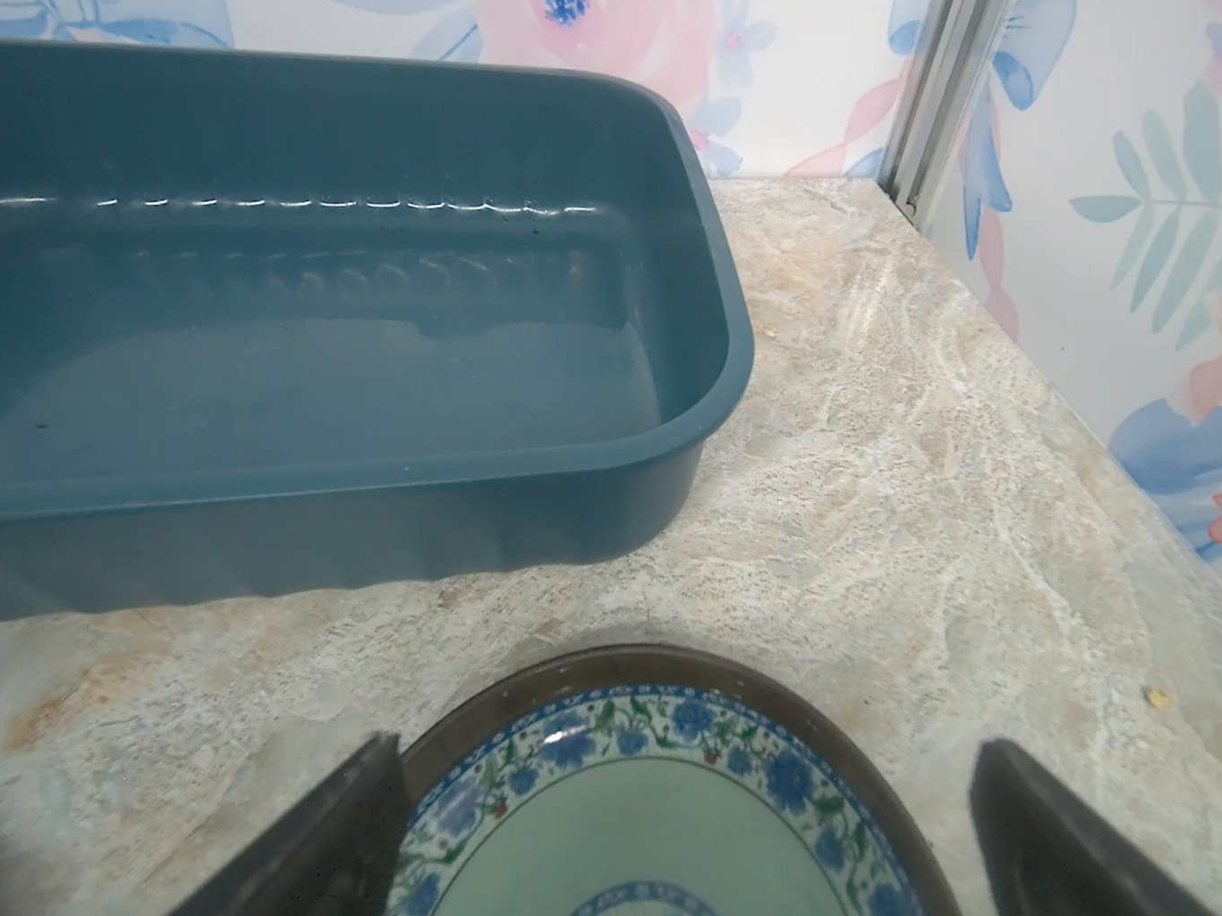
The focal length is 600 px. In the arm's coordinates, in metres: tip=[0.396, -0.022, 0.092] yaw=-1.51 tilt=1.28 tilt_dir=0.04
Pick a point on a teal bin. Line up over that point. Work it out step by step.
Teal bin: pixel (305, 321)
Spot straight below the gripper: (673, 893)
Offset right in the picture ≈ -0.173 m
Offset up in the picture ≈ 0.188 m
Picture right, in the arm's axes = (cos(yaw), sin(yaw)) = (cos(-1.51), sin(-1.51)) = (0.061, -0.998)
Picture up, in the arm's axes = (-sin(yaw), cos(yaw)) = (0.998, 0.061)
Move = offset right · picture right + offset up · picture up = -0.173 · (0.061, -0.998) + 0.188 · (0.998, 0.061) = (0.177, 0.184) m
New position = tip + move = (0.396, -0.022) + (0.177, 0.184) = (0.573, 0.162) m
Distance to move = √(0.177² + 0.184²) = 0.255 m
Lined up to begin with (within 0.02 m)? 0.255 ≥ 0.02, so no
